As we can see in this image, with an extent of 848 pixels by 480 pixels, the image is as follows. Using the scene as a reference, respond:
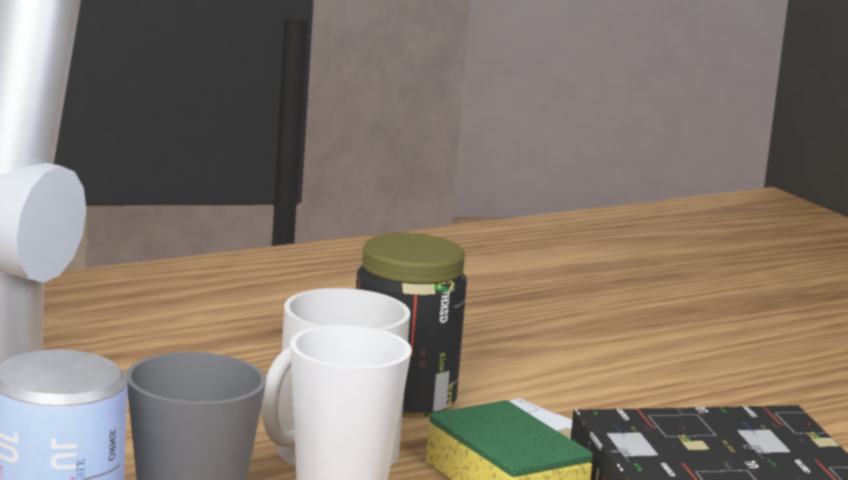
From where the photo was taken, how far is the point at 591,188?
467.4 cm

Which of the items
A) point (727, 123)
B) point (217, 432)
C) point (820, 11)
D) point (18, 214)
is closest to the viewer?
point (217, 432)

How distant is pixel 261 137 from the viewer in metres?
2.535

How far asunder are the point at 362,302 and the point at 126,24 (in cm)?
117.3

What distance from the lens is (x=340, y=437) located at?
1208 millimetres

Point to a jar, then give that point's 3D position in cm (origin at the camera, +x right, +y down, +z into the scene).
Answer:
(430, 306), at (0.4, 4.3, 138.0)

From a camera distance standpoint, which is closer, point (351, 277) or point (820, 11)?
point (351, 277)

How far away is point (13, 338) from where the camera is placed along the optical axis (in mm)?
1309

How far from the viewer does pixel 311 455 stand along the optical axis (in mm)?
1220

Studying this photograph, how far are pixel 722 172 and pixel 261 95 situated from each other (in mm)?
2388

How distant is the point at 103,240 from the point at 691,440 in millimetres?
2327

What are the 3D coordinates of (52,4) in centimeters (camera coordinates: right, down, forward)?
(-22.4, -14.2, 127.5)

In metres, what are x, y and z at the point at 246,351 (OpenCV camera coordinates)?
(-0.126, 0.079, 1.503)

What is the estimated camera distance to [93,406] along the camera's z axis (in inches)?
44.14

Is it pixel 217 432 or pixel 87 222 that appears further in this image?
pixel 87 222

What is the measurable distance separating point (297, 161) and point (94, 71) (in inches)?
10.52

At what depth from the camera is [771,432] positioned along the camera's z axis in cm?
134.2

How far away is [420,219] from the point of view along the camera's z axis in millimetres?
3880
